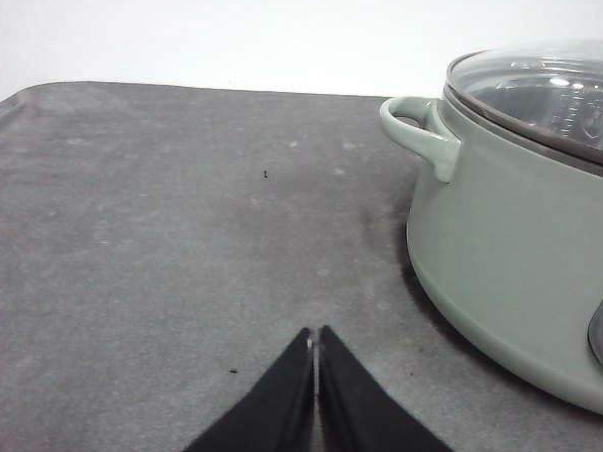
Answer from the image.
- How much further from the camera does the spot at (359, 97) appear to be than the spot at (243, 137)?
- 16.1 centimeters
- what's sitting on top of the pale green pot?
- a see-through lid
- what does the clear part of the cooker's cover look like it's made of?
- glass, it seems
- Based on this photo, what's the distance between the spot at (359, 97) and the steamer at (511, 261)?
- 54.4 centimeters
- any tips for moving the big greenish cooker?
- hold it by the handles on both sides and keep it level so nothing slides off or spills.
- How distant is the spot at (243, 137) from the spot at (578, 180)?
- 42.1 centimeters
- Am I right that the spot at (293, 419) is closer to the camera than the steamer at (511, 261), or not?
- Yes
